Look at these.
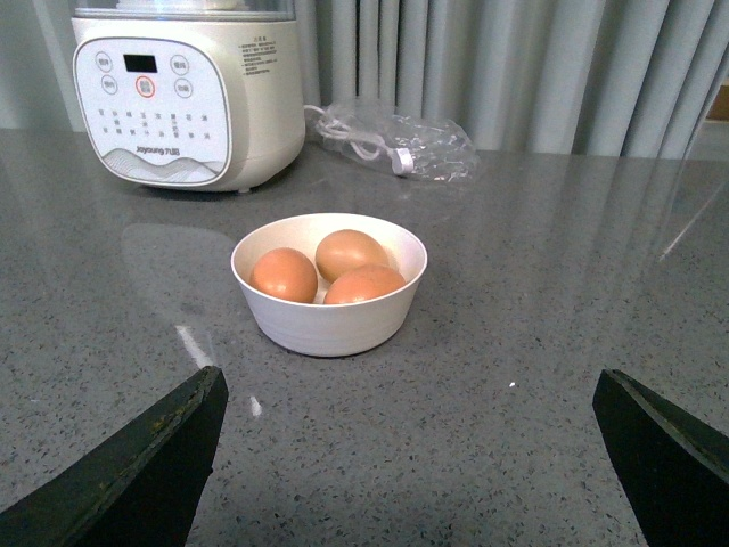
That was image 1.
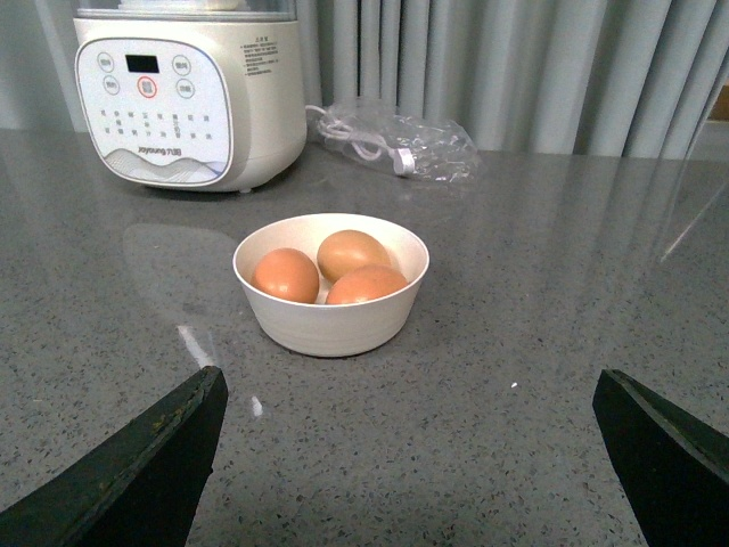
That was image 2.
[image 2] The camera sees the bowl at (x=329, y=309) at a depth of 233 mm.
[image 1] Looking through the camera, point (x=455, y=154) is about 549 mm away.
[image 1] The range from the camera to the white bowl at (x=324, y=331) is 246 mm.
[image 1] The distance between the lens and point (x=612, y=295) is 334 mm.
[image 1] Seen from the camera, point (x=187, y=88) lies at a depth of 405 mm.
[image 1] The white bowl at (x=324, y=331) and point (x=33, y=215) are 378 mm apart.
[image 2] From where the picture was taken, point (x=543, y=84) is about 651 mm away.
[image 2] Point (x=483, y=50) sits 632 mm from the camera.
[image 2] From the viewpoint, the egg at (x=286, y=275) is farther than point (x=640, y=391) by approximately 186 mm.
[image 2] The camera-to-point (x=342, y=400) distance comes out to 240 mm.
